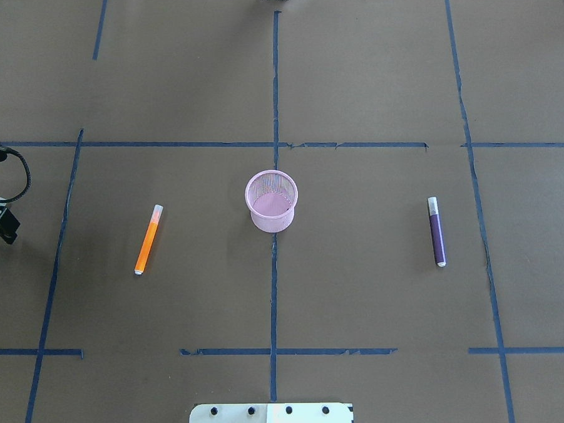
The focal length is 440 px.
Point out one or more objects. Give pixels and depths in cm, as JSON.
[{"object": "purple highlighter pen", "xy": [437, 238], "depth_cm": 82.4}]
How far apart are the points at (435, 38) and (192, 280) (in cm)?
75.1
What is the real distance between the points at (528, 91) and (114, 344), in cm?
97.3
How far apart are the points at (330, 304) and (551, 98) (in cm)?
65.6
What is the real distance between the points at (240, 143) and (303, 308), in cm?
35.2
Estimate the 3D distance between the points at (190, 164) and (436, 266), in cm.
51.8
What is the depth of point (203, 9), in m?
1.02
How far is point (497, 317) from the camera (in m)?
0.78
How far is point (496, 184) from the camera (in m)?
0.87
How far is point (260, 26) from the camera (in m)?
1.01
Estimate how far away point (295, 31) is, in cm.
100.3
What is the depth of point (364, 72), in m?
0.96
